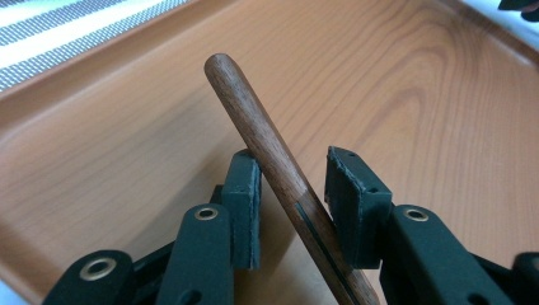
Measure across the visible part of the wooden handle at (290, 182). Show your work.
Real span: about 1.0 cm
Opposite edges: (274, 192), (303, 175)
Span in pixels = sqrt((303 - 274)^2 + (192 - 175)^2) = 34 px
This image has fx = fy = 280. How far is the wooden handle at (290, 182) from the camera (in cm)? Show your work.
Depth = focal length * real span / span in pixels = 280 * 1.0 / 34 = 8.2 cm
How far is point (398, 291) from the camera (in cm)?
6.6
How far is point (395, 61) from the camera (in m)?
0.207
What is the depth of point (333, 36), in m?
0.200
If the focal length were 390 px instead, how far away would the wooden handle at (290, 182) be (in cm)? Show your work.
Depth = focal length * real span / span in pixels = 390 * 1.0 / 34 = 11.5 cm
